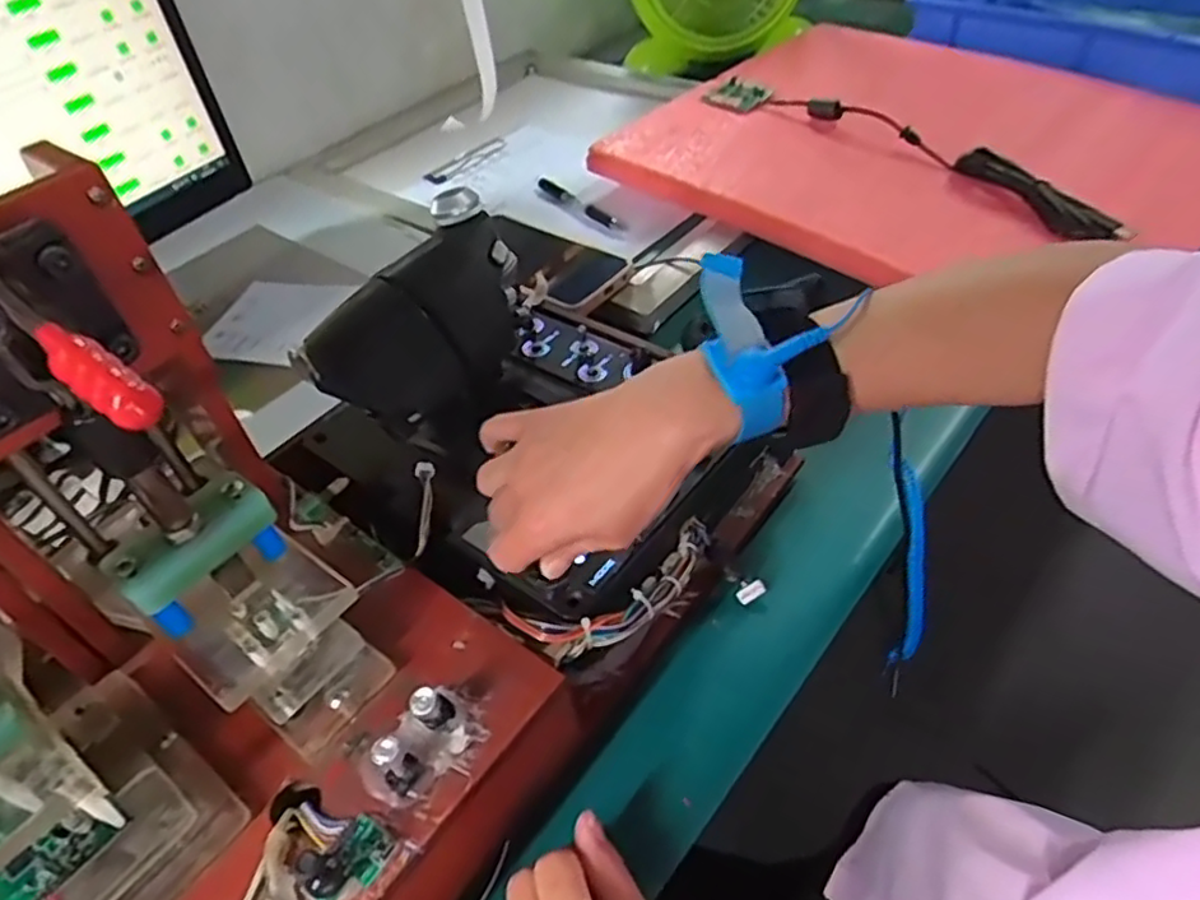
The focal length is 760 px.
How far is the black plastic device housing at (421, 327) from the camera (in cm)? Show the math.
Endpoints: (309, 373), (498, 239)
Actual span ≈ 14.0 cm
Span in the image = √((498 - 309)² + (373 - 239)²) = 232 px
Distance = focal length × actual span / span in the image = 760 × 14.0 / 232 = 45.9 cm
